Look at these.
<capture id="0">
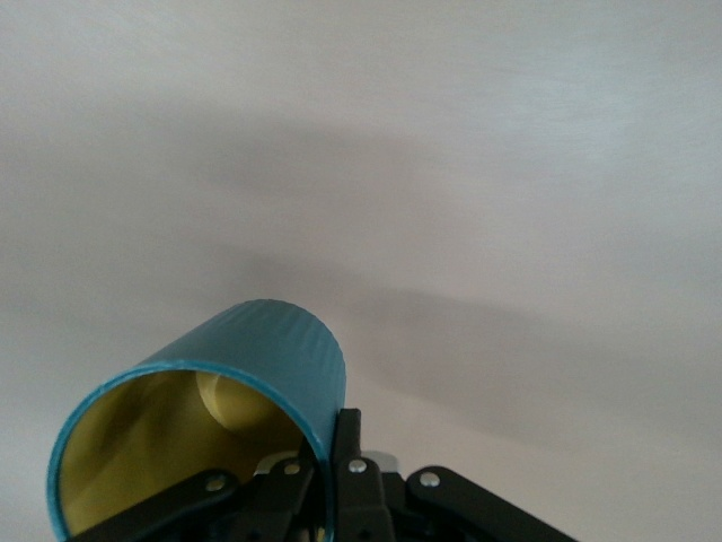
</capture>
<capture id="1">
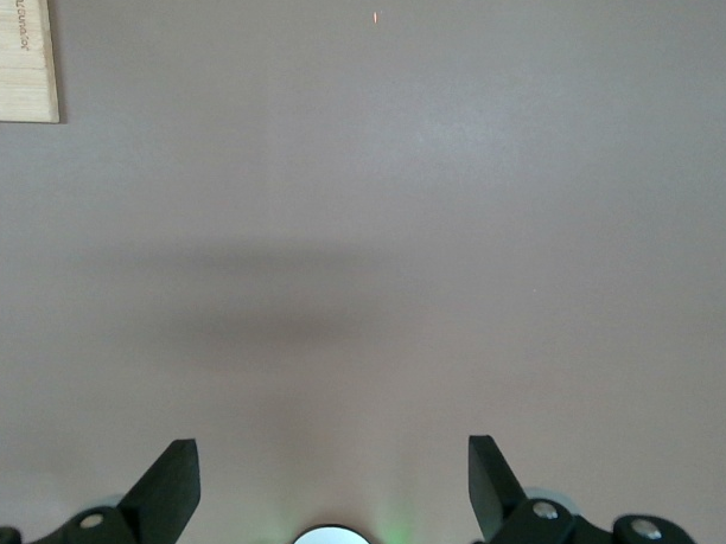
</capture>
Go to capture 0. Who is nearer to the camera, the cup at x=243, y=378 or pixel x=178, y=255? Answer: cup at x=243, y=378
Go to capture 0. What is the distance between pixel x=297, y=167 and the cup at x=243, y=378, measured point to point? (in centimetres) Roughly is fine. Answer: 18
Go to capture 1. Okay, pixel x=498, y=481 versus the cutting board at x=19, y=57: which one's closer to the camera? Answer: pixel x=498, y=481
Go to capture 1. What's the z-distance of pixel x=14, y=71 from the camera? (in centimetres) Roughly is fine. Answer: 59
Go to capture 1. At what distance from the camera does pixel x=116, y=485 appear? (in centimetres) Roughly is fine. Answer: 71
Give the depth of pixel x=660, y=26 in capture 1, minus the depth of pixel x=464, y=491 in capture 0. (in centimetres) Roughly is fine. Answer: 46
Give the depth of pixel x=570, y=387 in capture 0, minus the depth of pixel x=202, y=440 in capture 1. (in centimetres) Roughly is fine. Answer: -39
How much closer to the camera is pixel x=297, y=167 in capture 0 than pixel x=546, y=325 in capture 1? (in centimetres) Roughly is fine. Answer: 36
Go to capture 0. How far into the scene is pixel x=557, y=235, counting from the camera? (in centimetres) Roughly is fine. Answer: 27
